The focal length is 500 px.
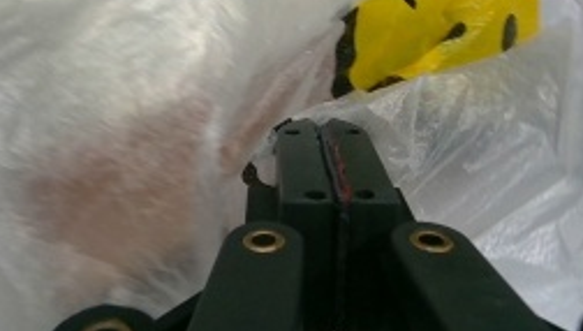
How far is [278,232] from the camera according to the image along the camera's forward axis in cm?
7.6

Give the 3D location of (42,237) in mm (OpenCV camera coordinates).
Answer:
(-82, 24, 163)

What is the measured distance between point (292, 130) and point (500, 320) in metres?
0.069

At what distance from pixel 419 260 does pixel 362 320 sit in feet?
0.065

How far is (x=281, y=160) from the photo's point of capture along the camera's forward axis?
0.096 meters

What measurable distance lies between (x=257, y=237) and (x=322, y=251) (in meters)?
0.013

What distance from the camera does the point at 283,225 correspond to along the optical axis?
7.7cm

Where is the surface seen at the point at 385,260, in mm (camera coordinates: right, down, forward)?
(14, 14, 76)

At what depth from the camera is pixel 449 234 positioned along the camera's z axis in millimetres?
76

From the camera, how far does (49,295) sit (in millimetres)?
160

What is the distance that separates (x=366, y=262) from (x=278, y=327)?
0.028 meters

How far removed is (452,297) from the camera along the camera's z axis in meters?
0.063

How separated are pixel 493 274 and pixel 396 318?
16 millimetres

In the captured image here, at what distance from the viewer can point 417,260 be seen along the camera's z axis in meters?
0.070

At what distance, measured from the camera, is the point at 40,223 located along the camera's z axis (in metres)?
0.163

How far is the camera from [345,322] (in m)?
0.085

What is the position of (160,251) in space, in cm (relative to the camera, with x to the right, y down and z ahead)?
(-4.3, 2.8, 16.5)
